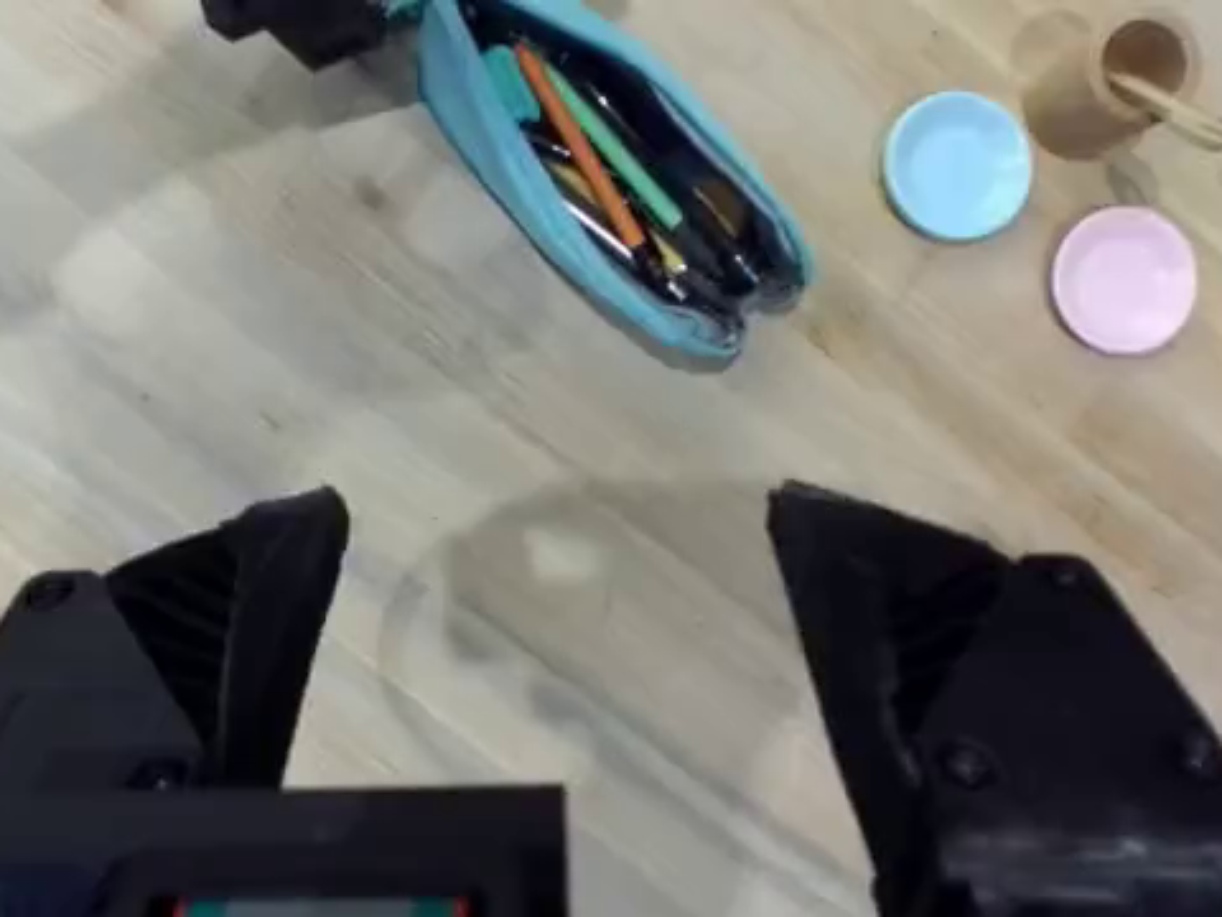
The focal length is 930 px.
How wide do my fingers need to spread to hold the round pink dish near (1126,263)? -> It's about 7.7 cm across.
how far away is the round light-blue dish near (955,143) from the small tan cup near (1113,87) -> Roughly 7.5 cm.
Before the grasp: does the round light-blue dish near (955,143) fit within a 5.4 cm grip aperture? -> no
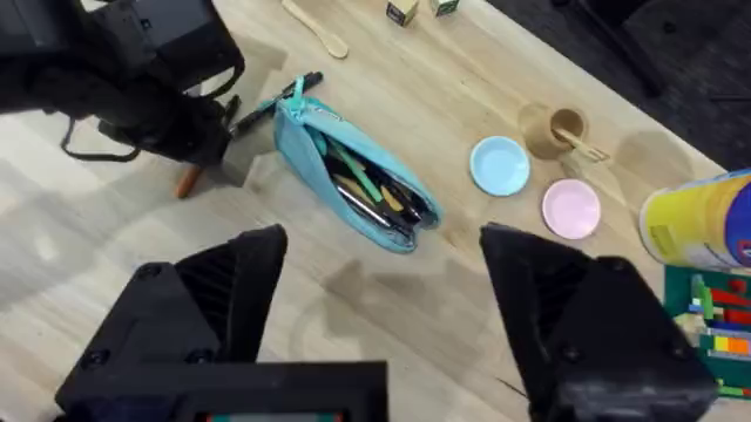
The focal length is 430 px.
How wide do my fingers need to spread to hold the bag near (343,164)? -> It's about 9.0 cm across.
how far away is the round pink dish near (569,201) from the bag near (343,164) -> Roughly 30.2 cm.
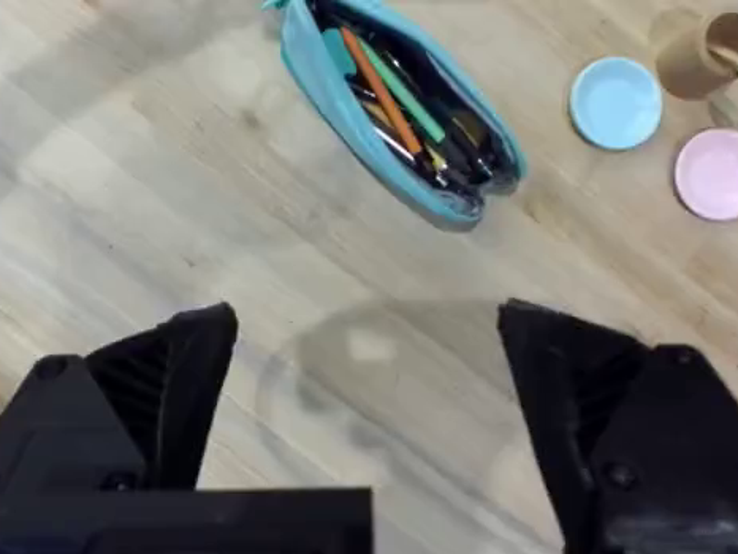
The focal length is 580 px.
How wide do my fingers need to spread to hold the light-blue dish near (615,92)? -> It's about 7.9 cm across.
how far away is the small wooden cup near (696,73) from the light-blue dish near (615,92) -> Roughly 6.1 cm.
